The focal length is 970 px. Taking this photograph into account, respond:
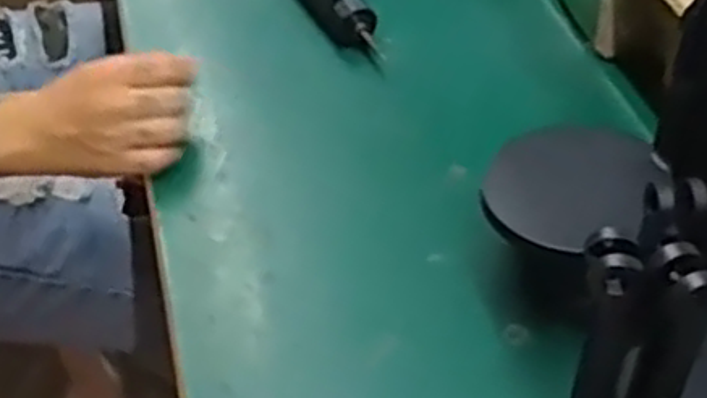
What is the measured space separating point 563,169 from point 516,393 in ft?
0.416

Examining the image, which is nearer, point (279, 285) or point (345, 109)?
point (279, 285)

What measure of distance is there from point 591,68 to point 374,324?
302 millimetres

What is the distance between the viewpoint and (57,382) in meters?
1.372

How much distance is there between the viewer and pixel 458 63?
76.7cm

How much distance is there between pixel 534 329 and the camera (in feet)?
1.867

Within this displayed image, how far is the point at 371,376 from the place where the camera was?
55.1 centimetres

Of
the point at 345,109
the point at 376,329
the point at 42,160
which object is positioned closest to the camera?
the point at 376,329

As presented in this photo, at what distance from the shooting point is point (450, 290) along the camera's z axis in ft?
1.955

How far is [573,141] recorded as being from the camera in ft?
1.840

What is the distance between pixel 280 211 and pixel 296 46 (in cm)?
18.5

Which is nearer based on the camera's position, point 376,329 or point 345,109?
point 376,329

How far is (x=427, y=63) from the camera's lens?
76.6cm

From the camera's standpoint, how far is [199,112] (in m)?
0.711

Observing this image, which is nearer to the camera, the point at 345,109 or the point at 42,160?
the point at 42,160

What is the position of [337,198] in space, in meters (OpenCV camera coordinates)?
(-0.012, 0.000, 0.657)

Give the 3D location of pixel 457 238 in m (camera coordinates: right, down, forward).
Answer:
(0.065, 0.026, 0.626)

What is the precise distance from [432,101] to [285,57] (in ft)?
0.407

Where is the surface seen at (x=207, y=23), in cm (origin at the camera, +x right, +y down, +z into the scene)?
(-12.2, -14.6, 81.2)

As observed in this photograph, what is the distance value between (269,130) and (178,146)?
76mm

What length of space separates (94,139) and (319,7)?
23.9cm

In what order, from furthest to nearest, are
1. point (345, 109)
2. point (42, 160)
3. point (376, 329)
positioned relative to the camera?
1. point (345, 109)
2. point (42, 160)
3. point (376, 329)

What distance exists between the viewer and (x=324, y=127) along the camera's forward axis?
2.324 feet
